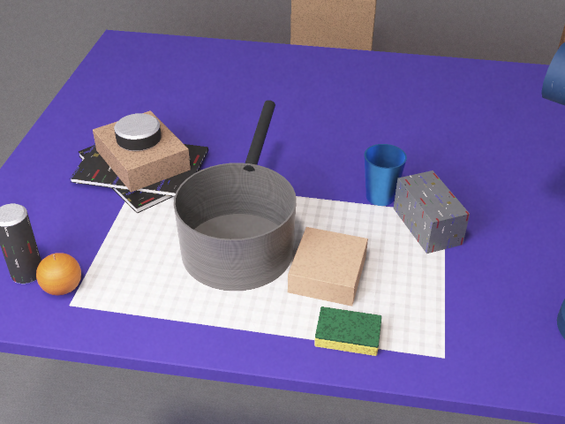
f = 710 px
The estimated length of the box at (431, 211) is 0.15 m.
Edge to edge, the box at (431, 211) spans 0.10 m.
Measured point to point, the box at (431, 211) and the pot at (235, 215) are 0.35 m apart.
